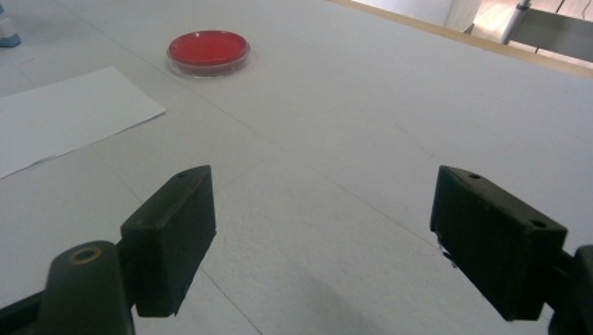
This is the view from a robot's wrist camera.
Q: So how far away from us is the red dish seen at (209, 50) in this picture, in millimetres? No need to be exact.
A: 294
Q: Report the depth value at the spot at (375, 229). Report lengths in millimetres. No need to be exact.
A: 168
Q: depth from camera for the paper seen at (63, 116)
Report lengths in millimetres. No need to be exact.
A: 230
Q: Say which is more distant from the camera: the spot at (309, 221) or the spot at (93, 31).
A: spot at (93, 31)
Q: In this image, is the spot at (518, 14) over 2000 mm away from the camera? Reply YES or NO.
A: NO.
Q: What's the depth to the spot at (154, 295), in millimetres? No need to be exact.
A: 65
